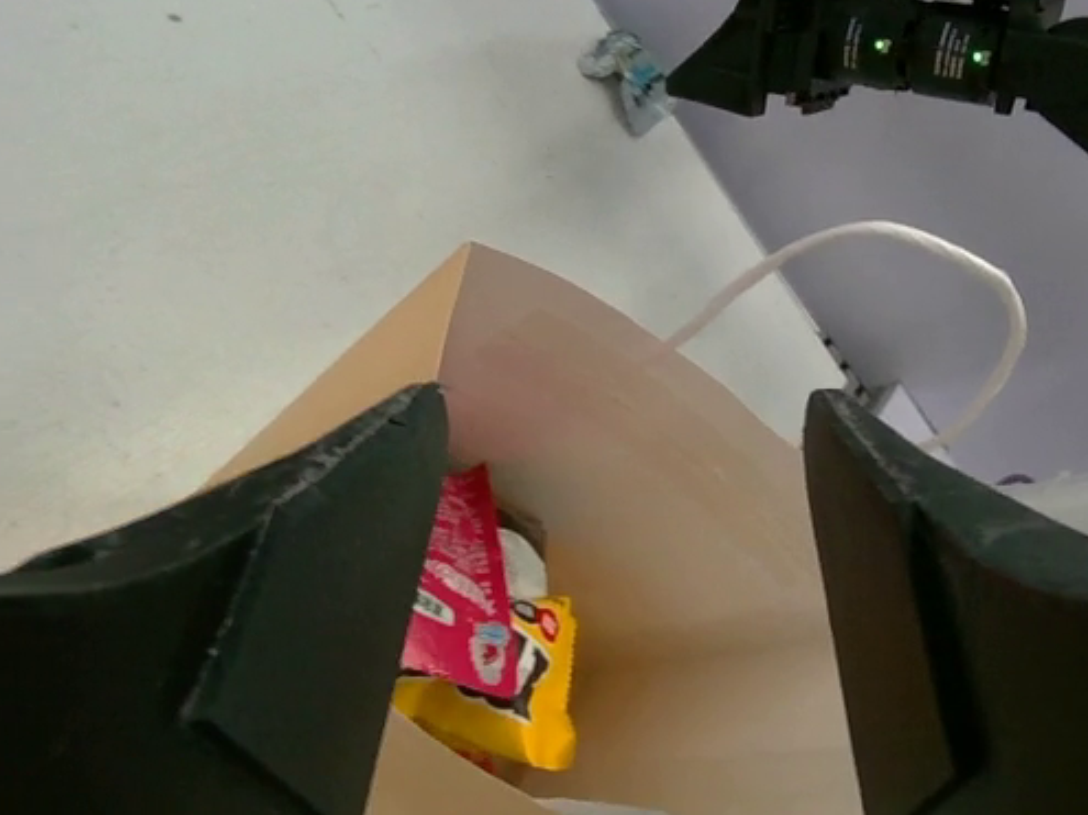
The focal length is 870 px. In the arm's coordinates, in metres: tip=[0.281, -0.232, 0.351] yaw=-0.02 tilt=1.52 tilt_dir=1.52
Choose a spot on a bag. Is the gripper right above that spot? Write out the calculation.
Bag: pixel (691, 521)
Spot straight below the gripper: (122, 701)
Error right in the picture: about 0.129 m
Error up in the picture: about 0.051 m
Picture right, in the arm's axes = (cos(yaw), sin(yaw)) = (cos(-0.02), sin(-0.02)) = (1.000, -0.020)
Picture up, in the arm's axes = (-sin(yaw), cos(yaw)) = (0.020, 1.000)
Move = error right * picture right + error up * picture up = 0.129 * (1.000, -0.020) + 0.051 * (0.020, 1.000) = (0.130, 0.048) m
Target = tip + move = (0.281, -0.232) + (0.130, 0.048) = (0.411, -0.184) m
Length of the move = sqrt(0.130^2 + 0.048^2) = 0.139 m
Lined up (within 0.02 m)? 0.139 >= 0.02, so no
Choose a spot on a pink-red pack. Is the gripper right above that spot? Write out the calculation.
Pink-red pack: pixel (467, 592)
Spot straight below the gripper: (122, 701)
Error right in the picture: about 0.051 m
Error up in the picture: about 0.012 m
Picture right, in the arm's axes = (cos(yaw), sin(yaw)) = (cos(-0.02), sin(-0.02)) = (1.000, -0.020)
Picture up, in the arm's axes = (-sin(yaw), cos(yaw)) = (0.020, 1.000)
Move = error right * picture right + error up * picture up = 0.051 * (1.000, -0.020) + 0.012 * (0.020, 1.000) = (0.051, 0.011) m
Target = tip + move = (0.281, -0.232) + (0.051, 0.011) = (0.332, -0.221) m
Length of the move = sqrt(0.051^2 + 0.011^2) = 0.052 m
Lined up (within 0.02 m)? 0.052 >= 0.02, so no
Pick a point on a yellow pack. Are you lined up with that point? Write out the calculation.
Yellow pack: pixel (513, 708)
Spot straight below the gripper: (122, 701)
Error right in the picture: about 0.071 m
Error up in the picture: about -0.020 m
Picture right, in the arm's axes = (cos(yaw), sin(yaw)) = (cos(-0.02), sin(-0.02)) = (1.000, -0.020)
Picture up, in the arm's axes = (-sin(yaw), cos(yaw)) = (0.020, 1.000)
Move = error right * picture right + error up * picture up = 0.071 * (1.000, -0.020) + (-0.020) * (0.020, 1.000) = (0.071, -0.021) m
Target = tip + move = (0.281, -0.232) + (0.071, -0.021) = (0.352, -0.253) m
Length of the move = sqrt(0.071^2 + (-0.021)^2) = 0.074 m
Lined up (within 0.02 m)? 0.074 >= 0.02, so no
